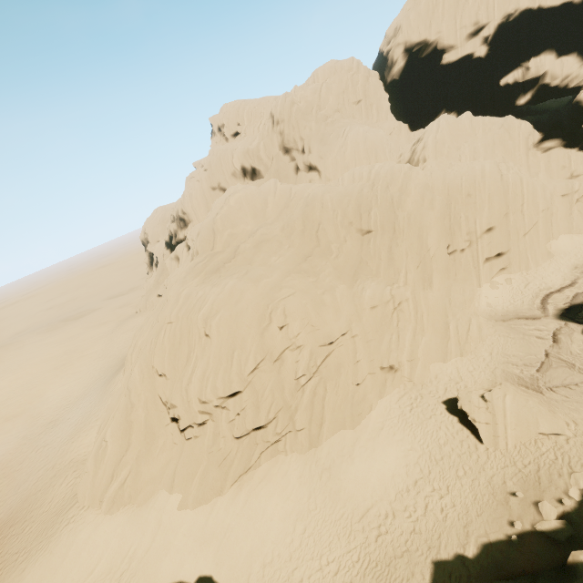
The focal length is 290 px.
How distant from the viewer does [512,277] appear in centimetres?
2753

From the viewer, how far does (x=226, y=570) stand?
14164 mm

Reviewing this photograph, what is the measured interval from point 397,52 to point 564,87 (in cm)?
2205

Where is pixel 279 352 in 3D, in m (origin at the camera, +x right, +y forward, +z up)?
(-0.73, 17.33, -3.60)

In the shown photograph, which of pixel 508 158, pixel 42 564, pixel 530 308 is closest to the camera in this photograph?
pixel 42 564

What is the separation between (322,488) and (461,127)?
41.8 m

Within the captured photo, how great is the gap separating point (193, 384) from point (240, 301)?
5.36 m

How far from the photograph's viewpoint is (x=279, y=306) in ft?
57.4

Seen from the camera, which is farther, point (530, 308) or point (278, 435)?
point (530, 308)

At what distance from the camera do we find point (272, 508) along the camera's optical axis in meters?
15.7

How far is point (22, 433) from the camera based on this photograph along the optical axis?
26.4m

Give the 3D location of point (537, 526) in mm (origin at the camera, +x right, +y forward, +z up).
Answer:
(10098, 11945, -9612)

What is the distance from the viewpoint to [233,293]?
17.8 meters

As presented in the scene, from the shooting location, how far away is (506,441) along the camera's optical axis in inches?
607

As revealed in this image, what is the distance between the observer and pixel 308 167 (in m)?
37.2

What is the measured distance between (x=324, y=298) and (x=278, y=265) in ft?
13.4

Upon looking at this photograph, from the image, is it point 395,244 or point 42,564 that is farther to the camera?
point 395,244

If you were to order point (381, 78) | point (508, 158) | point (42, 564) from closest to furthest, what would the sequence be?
1. point (42, 564)
2. point (508, 158)
3. point (381, 78)

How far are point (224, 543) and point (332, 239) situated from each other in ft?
70.5

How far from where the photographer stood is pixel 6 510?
792 inches

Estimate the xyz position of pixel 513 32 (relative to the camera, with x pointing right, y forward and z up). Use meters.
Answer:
(26.59, 34.94, 31.06)

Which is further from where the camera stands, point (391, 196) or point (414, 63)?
point (414, 63)

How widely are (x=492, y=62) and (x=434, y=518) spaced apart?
5040 cm
